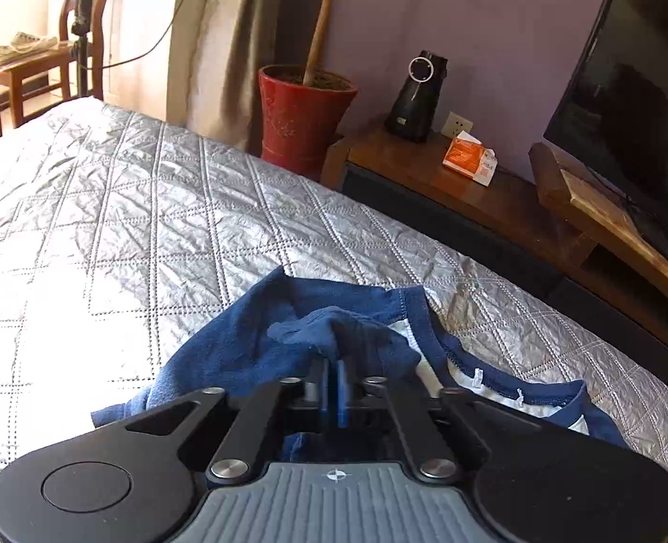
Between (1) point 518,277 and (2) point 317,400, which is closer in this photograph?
(2) point 317,400

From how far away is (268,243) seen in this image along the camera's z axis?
28.6cm

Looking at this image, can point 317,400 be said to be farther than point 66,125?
No

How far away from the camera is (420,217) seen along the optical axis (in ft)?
2.464

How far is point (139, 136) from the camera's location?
36.9 cm

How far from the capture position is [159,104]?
2.967 feet

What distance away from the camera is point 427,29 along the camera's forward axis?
2.886 feet

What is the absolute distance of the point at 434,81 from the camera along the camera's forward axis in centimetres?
79.4

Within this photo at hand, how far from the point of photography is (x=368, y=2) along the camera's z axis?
892mm

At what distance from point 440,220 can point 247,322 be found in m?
0.615

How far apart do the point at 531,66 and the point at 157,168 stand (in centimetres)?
104.6

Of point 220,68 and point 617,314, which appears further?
point 220,68

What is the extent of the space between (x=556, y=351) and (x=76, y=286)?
407 millimetres

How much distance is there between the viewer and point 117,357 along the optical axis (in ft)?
0.613

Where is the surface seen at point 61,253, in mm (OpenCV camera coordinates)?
(-223, -17, 226)

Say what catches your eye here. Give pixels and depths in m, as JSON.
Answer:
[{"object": "bed", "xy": [147, 212], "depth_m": 0.281}, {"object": "shirt", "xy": [252, 344], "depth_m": 0.198}]

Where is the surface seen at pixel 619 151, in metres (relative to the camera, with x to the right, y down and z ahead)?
(0.690, -0.299, 0.611)

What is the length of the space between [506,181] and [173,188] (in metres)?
0.876
